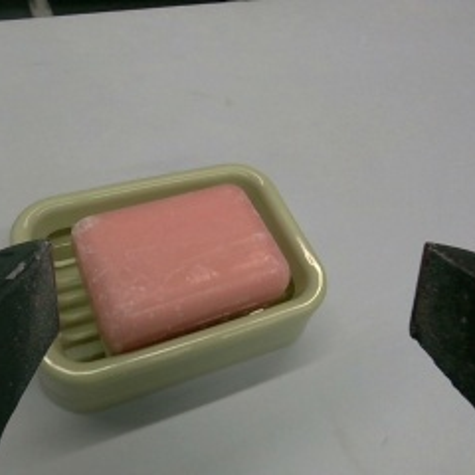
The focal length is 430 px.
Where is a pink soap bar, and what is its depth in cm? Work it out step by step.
Pixel: (185, 264)
Edges: (89, 290), (268, 232)
Span in the image = sqrt((268 - 89)**2 + (290 - 232)**2) = 188 px
Physical span ~ 7.3 cm
Depth = focal length * physical span / span in the image = 430 * 7.3 / 188 = 16.7 cm
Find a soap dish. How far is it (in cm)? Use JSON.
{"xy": [92, 380], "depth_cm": 14.8}
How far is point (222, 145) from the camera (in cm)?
26.7
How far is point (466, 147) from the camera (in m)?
0.299
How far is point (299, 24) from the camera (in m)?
0.365
